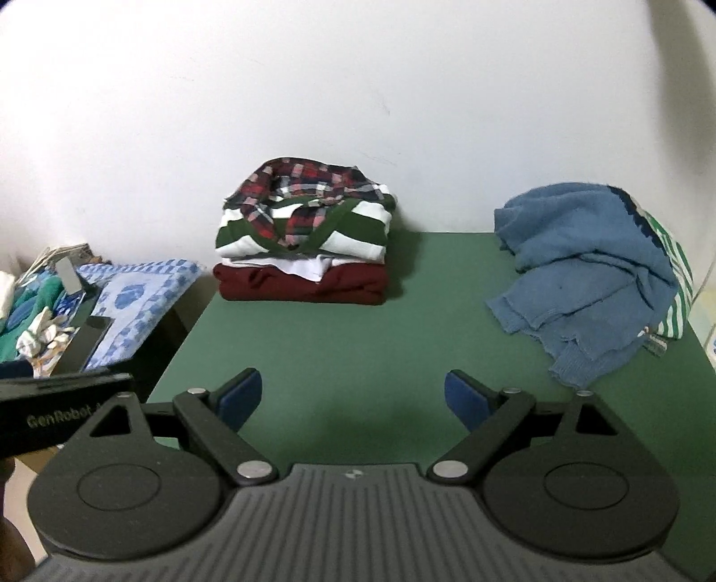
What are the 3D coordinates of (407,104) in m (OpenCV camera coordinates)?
(0.082, -0.290, 0.447)

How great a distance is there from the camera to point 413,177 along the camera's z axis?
522 mm

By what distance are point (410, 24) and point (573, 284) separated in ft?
1.41

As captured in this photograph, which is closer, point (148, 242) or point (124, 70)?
point (124, 70)

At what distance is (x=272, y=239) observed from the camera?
411 millimetres

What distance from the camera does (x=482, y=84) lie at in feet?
1.33

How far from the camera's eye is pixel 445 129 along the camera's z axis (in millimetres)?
462

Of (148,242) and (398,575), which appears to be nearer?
(398,575)

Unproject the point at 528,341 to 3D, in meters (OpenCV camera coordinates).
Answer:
(0.210, 0.056, 0.359)

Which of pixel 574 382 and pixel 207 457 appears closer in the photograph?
pixel 207 457

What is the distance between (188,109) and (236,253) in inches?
12.36

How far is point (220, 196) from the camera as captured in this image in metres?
0.59

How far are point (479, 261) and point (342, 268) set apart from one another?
0.22 meters

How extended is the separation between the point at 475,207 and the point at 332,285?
294 millimetres

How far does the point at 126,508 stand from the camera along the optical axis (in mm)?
38

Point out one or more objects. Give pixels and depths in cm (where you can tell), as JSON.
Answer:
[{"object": "green-and-white striped garment", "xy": [678, 312]}, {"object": "plain white wall", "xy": [313, 90], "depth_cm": 45.0}, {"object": "red plaid shirt", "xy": [309, 188], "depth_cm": 46.0}]

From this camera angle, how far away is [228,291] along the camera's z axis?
47.3 centimetres

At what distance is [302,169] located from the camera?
48.1cm
